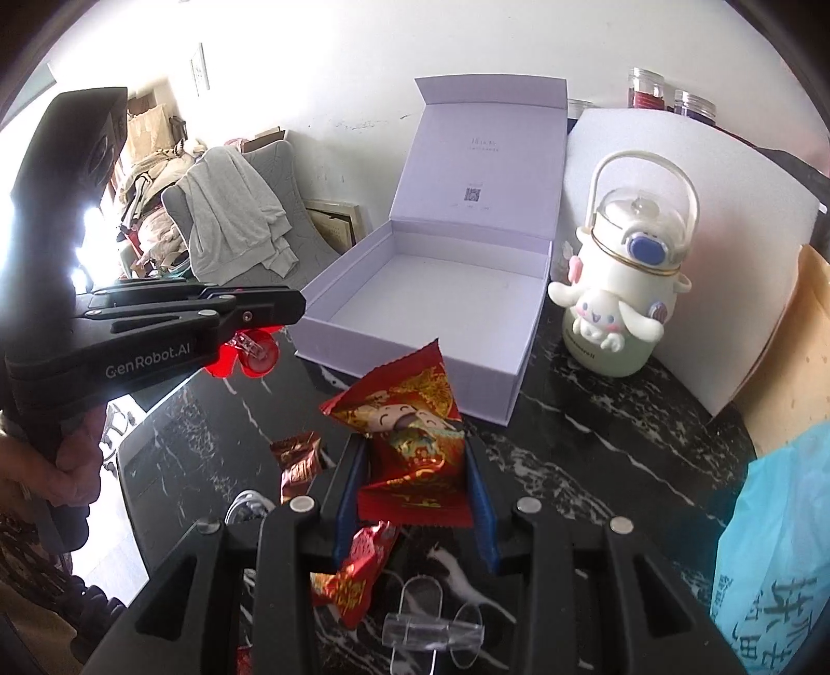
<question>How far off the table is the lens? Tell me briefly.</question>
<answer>It's 0.221 m up.</answer>
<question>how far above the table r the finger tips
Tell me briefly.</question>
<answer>The drop is 0.103 m.</answer>
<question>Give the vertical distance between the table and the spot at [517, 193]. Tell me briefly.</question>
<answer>It's 0.103 m up.</answer>
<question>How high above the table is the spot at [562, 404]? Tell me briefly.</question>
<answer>Its height is 0.000 m.</answer>
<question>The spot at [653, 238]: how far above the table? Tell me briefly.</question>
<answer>It's 0.148 m up.</answer>
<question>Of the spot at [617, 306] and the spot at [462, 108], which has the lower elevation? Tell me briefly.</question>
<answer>It's the spot at [617, 306].</answer>
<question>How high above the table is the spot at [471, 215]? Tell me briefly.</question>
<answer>Its height is 0.073 m.</answer>
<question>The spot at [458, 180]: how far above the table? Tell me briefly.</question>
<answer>Its height is 0.110 m.</answer>
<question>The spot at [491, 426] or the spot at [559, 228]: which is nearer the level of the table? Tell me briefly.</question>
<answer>It's the spot at [491, 426].</answer>
